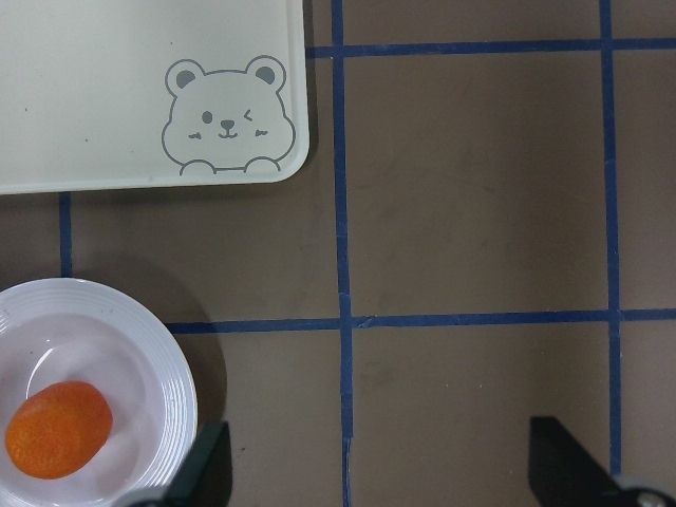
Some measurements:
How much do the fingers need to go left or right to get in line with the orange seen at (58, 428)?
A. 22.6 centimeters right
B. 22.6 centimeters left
B

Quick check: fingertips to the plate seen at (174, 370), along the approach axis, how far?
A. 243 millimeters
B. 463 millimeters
A

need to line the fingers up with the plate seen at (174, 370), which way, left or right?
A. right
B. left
B

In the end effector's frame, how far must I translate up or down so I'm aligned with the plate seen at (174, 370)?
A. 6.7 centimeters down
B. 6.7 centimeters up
A

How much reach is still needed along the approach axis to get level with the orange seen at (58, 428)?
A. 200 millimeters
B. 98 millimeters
A

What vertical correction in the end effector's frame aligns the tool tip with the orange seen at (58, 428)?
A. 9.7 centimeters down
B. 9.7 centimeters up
A

